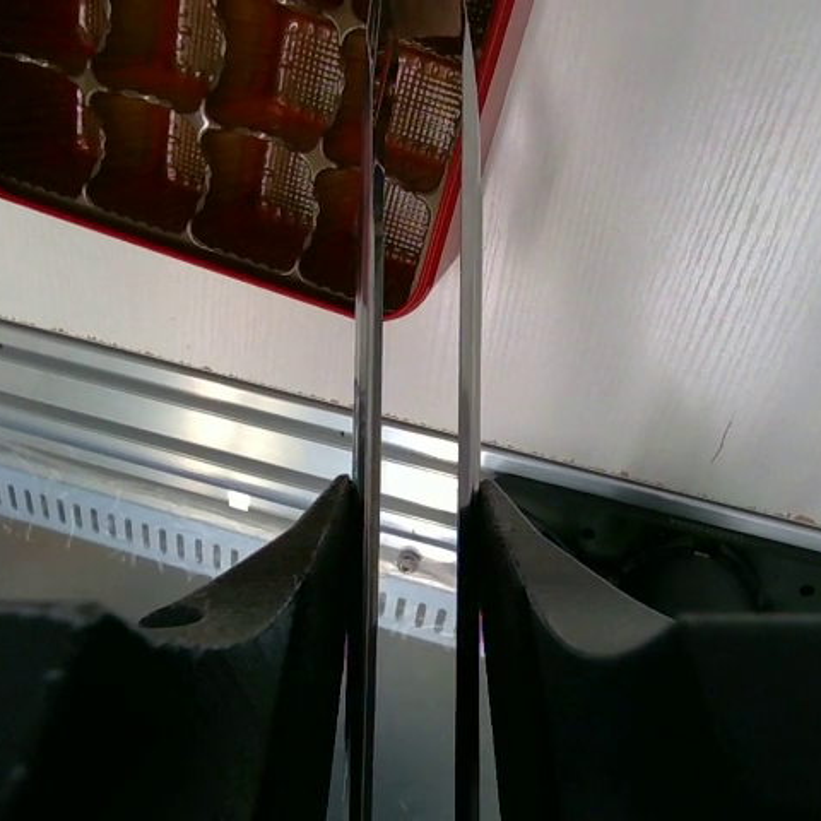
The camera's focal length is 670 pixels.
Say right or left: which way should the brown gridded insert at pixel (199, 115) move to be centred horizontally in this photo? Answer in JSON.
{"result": "right"}
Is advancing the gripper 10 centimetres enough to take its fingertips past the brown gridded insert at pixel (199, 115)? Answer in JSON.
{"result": false}
